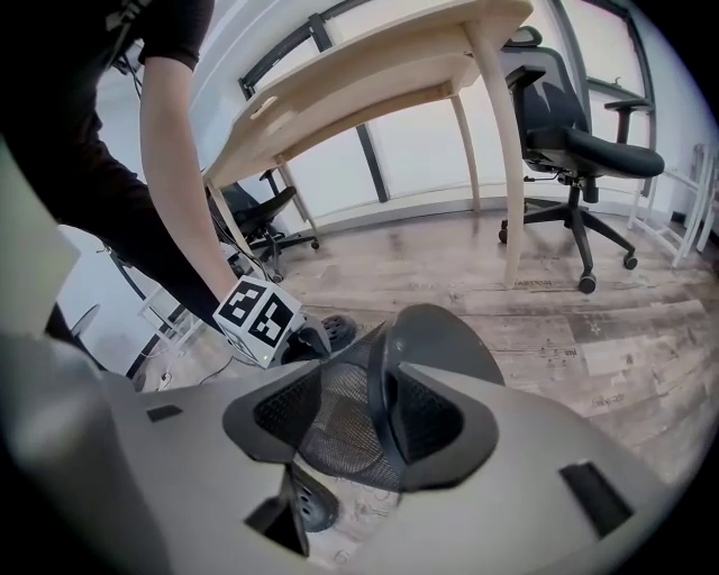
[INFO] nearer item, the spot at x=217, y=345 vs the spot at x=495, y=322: the spot at x=495, y=322
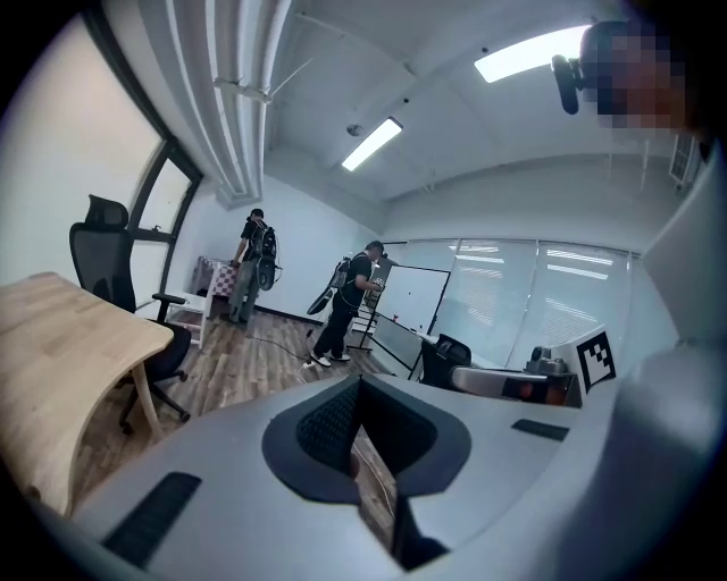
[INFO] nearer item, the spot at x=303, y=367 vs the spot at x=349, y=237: the spot at x=303, y=367
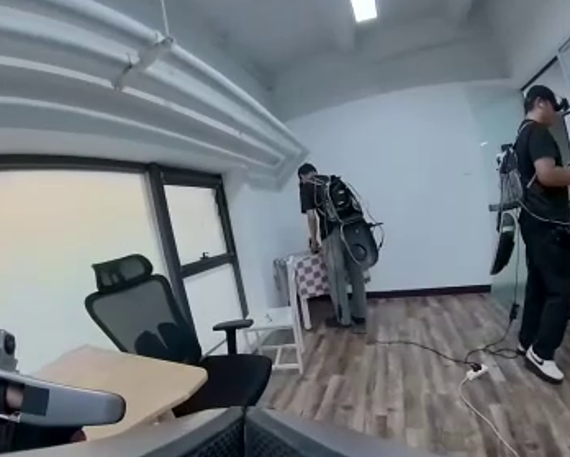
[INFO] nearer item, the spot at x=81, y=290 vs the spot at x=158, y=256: the spot at x=81, y=290
